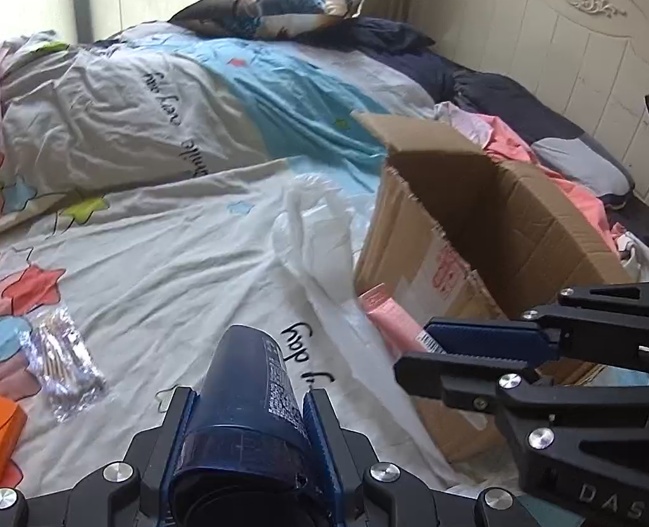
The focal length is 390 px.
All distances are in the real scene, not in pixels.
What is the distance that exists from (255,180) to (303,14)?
436mm

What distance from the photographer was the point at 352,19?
85.7cm

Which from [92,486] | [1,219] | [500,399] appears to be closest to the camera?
[92,486]

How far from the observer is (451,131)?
1.396 feet

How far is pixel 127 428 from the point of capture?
0.896ft

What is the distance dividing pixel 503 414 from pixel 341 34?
35.92 inches

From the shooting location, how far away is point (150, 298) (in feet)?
1.226

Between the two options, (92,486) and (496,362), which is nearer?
(92,486)

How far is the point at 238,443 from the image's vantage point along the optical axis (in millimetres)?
73

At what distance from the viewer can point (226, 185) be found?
0.528 meters

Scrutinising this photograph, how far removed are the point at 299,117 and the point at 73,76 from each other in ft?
1.206

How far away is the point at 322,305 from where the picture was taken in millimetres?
383

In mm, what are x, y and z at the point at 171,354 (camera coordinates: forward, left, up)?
(335, 141, -84)

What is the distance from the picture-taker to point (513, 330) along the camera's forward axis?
0.140 metres

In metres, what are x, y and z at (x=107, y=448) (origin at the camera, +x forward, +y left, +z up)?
(0.256, 0.173, -0.151)

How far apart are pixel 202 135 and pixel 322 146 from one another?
198 millimetres

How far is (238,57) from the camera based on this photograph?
0.622 metres

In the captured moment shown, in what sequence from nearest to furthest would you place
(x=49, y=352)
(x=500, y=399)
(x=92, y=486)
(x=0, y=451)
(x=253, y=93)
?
(x=92, y=486), (x=500, y=399), (x=0, y=451), (x=49, y=352), (x=253, y=93)

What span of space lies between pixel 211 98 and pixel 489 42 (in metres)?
1.232

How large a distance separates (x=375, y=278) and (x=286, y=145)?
1.088 ft

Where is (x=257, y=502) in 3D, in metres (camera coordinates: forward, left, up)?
(0.063, 0.011, -0.045)

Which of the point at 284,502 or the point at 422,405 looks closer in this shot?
the point at 284,502

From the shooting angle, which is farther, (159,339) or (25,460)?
(159,339)
